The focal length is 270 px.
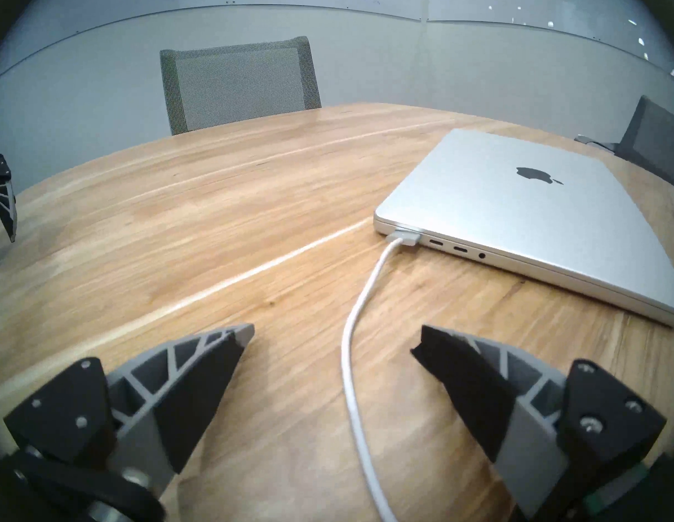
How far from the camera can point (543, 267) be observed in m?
0.14

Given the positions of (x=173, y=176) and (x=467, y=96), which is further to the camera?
(x=467, y=96)

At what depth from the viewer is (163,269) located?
0.17 metres

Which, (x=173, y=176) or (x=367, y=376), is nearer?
(x=367, y=376)

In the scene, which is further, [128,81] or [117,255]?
[128,81]

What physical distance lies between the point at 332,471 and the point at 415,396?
41mm

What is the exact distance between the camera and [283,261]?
0.555ft

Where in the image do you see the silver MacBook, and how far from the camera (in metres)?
[522, 216], 0.176 metres

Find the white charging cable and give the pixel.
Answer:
(357,311)

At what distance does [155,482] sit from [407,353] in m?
0.10

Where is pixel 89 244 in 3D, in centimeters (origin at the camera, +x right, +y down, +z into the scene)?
(-20.3, -1.2, 19.0)

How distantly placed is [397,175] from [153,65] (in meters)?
1.65

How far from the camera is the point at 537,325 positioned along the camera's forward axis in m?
0.12

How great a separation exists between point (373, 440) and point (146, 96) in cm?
180.6

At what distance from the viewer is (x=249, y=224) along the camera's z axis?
20.5 centimetres

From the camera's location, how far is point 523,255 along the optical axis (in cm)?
14.3

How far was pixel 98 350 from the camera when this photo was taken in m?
0.12

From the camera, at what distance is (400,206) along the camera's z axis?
188 millimetres

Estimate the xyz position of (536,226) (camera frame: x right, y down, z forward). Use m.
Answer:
(0.133, -0.023, 0.166)
